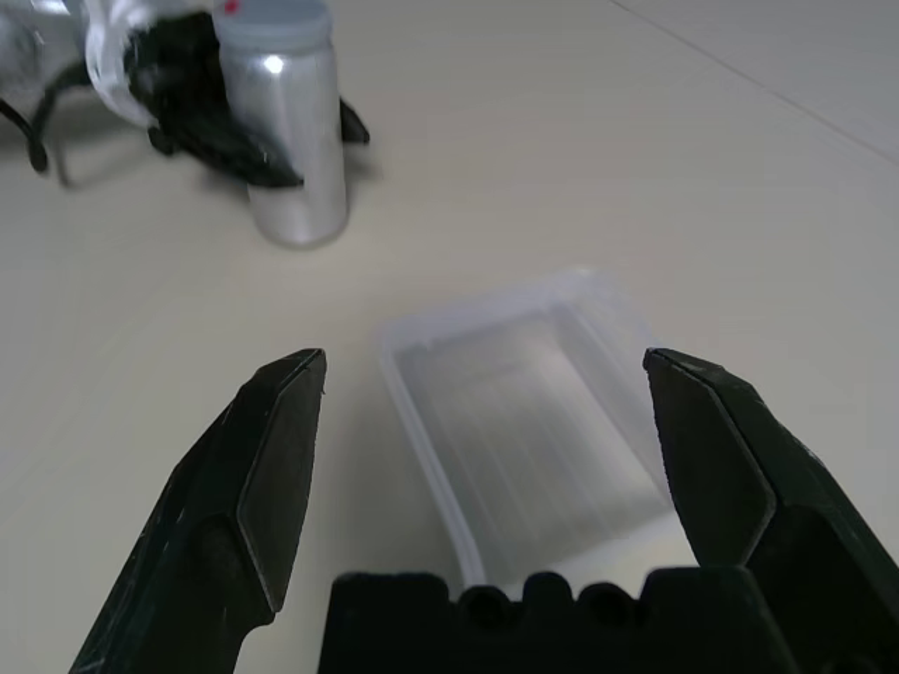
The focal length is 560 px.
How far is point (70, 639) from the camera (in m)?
0.174
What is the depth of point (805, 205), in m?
0.348
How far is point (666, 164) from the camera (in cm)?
37.7
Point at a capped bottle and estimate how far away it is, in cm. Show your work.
Location: (288, 120)
Opposite edges: (246, 125), (339, 116)
Span in pixels = sqrt((339 - 246)^2 + (125 - 116)^2) = 93 px
Real span ≈ 4.7 cm
Distance = focal length * real span / span in pixels = 560 * 4.7 / 93 = 28.3 cm
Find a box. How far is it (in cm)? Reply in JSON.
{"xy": [528, 421], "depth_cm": 23.8}
